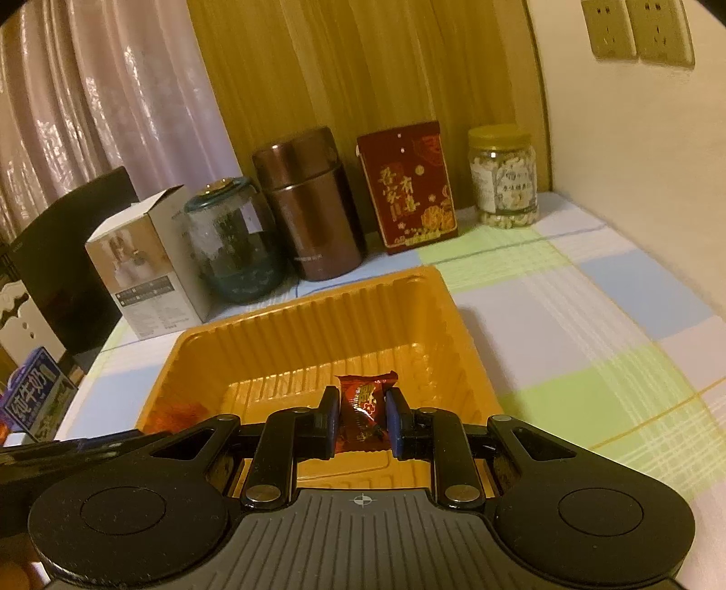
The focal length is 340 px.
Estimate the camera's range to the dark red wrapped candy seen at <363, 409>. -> 13.0cm or so.
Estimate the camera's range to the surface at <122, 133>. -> 101.7cm or so.
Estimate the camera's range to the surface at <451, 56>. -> 38.3cm or so.
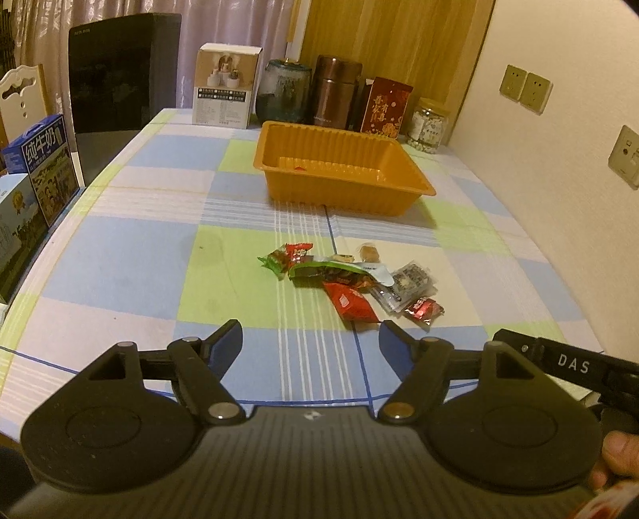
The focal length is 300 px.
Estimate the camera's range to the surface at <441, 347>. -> 9.0cm or so.
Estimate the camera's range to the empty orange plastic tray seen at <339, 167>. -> 56.6cm or so.
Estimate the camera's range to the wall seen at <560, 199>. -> 44.6cm or so.
